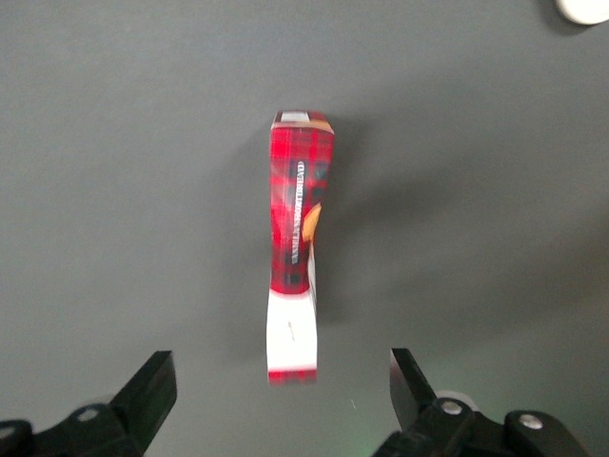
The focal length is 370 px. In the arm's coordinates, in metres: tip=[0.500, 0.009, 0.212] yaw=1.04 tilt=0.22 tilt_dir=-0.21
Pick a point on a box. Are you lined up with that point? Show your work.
Box: at (297, 239)
Where the gripper would land: (278, 254)
Offset right in the picture ≈ 0.013 m
Offset up in the picture ≈ 0.013 m
Picture right, in the arm's axes = (cos(yaw), sin(yaw)) = (cos(1.04), sin(1.04)) = (0.506, 0.862)
Picture up, in the arm's axes = (-sin(yaw), cos(yaw)) = (-0.862, 0.506)
Move = offset right × picture right + offset up × picture up = 0.013 × (0.506, 0.862) + 0.013 × (-0.862, 0.506) = (-0.005, 0.018) m
Goal = tip + move = (0.500, 0.009) + (-0.005, 0.018) = (0.495, 0.027) m
Length of the move = √((-0.005)² + 0.018²) = 0.019 m
Lined up (within 0.02 m)? 0.019 < 0.02, so yes
